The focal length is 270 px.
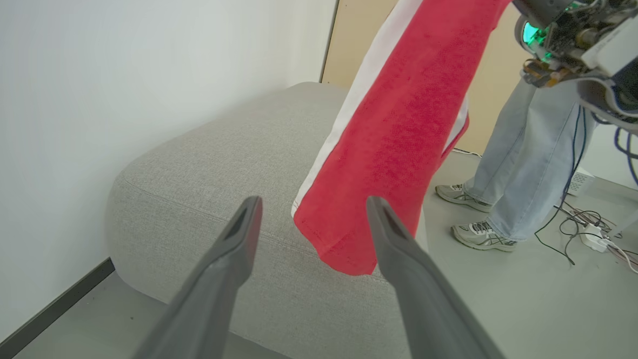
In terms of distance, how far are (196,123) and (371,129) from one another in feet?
2.133

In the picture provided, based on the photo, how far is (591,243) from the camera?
115.3 cm

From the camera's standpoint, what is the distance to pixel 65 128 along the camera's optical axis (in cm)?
40.8

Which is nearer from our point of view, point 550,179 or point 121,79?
point 121,79

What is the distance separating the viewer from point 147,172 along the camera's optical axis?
416mm

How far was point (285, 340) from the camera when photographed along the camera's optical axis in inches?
16.64

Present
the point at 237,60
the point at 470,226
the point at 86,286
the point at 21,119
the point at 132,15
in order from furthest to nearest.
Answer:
the point at 470,226 → the point at 237,60 → the point at 86,286 → the point at 132,15 → the point at 21,119

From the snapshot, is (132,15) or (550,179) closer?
(132,15)

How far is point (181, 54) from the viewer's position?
1.900 feet

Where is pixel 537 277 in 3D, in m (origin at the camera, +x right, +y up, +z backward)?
(0.776, -0.351, -0.933)

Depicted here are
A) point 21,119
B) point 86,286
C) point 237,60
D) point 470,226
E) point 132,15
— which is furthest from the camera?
point 470,226

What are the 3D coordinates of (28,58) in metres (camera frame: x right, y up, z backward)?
(-0.392, 0.162, -0.325)

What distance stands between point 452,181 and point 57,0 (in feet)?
4.951

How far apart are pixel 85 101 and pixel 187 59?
248 millimetres

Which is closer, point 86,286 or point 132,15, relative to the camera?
point 132,15

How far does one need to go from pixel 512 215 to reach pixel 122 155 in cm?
116.6

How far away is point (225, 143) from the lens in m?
0.505

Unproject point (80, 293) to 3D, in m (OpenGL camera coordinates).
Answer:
(-0.508, -0.245, -0.552)

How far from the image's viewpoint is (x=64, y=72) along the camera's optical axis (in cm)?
37.3

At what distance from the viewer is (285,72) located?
3.813 feet

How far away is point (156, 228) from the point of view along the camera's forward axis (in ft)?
1.295

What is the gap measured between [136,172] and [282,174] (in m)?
0.231

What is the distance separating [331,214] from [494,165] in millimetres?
1060
